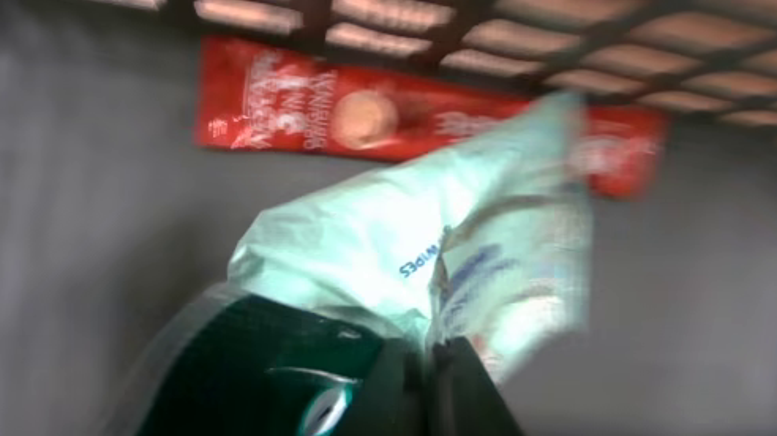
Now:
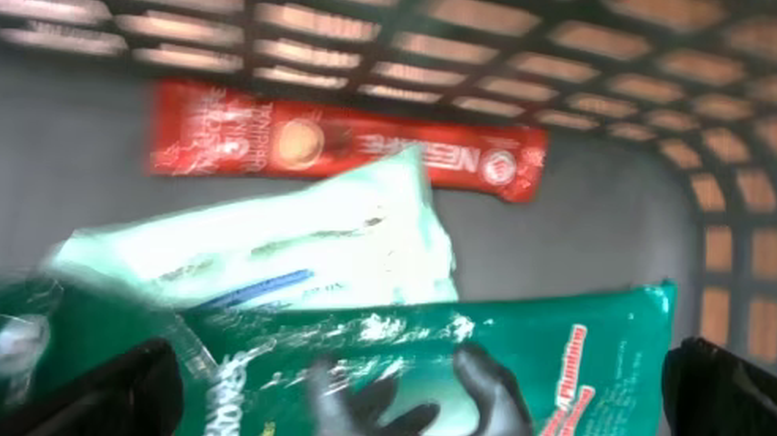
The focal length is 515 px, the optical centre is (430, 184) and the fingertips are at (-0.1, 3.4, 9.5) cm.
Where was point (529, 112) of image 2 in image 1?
[645, 92]
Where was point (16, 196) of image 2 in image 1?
[47, 172]
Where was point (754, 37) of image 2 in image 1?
out of view
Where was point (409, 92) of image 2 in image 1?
[503, 62]
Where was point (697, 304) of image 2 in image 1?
out of view
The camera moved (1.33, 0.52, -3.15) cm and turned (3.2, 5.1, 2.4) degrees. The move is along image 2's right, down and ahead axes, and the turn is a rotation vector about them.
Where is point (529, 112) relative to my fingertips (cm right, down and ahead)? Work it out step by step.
Match in image 1: (645, 92)
Lens distortion: small
Without the rotation = (645, 92) rotated by (-3.2, -5.1, -2.4) degrees = (588, 116)
Shift in x = 588 - 529 = 59 px
Pixels from centre = 588 - 430 = 158 px
Depth = (focal length · move right - pixels from centre · move ahead) / shift = (515 · 1.33 - 158 · (-3.15)) / 59 = (684.95 - (-497.7)) / 59 = 1182.65 / 59 = 20.0 cm
Right of the camera = (x - centre x) · depth / focal length = (529 - 430) · 20.0 / 515 = 3.8 cm
Down from the camera = (y - centre y) · depth / focal length = (112 - 184) · 20.0 / 515 = -2.8 cm
From the fingertips = (right, down, depth) - fingertips = (3.8, -2.8, 20.0) - (-0.1, 3.4, 9.5) = (3.9, -6.2, 10.5) cm
Between the fingers? no
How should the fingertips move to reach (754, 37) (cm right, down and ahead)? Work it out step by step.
Match in image 1: out of view, so can't triangulate
Depth ≈ 12.2 cm
Right of the camera = (x - centre x) · depth / focal length = (754 - 430) · 12.2 / 515 = 7.7 cm
Down from the camera = (y - centre y) · depth / focal length = (37 - 184) · 12.2 / 515 = -3.5 cm
From the fingertips = (right, down, depth) - fingertips = (7.7, -3.5, 12.2) - (-0.1, 3.4, 9.5) = (7.8, -6.9, 2.7) cm
Between the fingers? no
